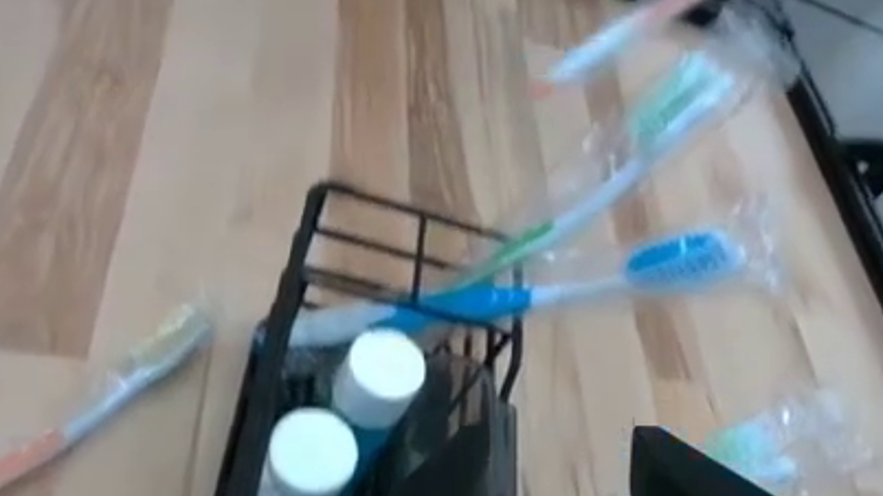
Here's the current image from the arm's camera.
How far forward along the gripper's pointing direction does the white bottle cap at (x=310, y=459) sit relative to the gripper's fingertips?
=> roughly 2.3 inches
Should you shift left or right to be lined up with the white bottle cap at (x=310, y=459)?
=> left
